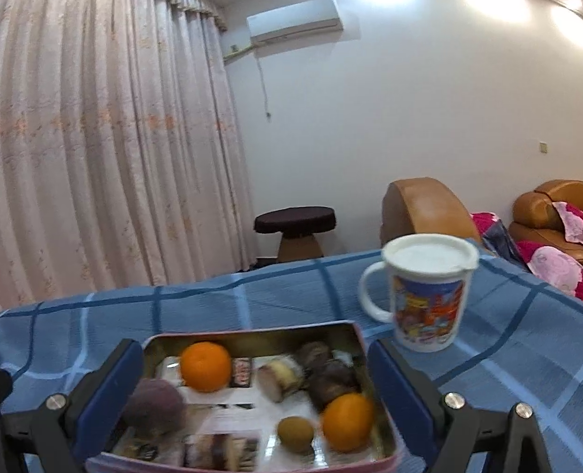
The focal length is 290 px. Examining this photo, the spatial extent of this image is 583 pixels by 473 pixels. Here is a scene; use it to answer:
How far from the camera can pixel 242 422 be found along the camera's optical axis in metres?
0.19

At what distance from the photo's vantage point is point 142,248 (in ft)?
4.51

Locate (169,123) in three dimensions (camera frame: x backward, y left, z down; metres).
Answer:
(-1.632, 0.768, -0.761)

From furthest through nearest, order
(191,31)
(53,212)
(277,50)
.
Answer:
(277,50), (191,31), (53,212)

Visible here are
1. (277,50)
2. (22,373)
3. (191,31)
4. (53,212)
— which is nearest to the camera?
(22,373)

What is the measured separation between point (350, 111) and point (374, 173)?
56.1 centimetres

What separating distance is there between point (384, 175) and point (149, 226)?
6.090ft

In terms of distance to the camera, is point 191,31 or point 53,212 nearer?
point 53,212

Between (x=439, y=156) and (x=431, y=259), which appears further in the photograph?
(x=439, y=156)

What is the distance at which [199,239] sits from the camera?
1.95 meters

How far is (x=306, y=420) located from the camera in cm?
16.4

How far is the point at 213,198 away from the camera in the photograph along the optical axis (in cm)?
211.2

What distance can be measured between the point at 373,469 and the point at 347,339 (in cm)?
14.8

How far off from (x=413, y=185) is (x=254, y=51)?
198.3cm

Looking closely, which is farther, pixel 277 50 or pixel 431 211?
pixel 277 50

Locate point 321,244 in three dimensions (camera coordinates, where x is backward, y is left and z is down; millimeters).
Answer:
(-2637, -278, 73)

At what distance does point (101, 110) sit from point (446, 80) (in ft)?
8.12

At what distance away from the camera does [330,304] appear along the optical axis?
1.050ft

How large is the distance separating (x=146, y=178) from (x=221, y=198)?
2.659ft

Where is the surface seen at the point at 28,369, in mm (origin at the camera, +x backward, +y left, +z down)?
(-217, 336, 167)

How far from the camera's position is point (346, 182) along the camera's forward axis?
2416 mm

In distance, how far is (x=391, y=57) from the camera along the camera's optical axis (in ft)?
6.43

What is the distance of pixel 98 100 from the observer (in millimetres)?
1046
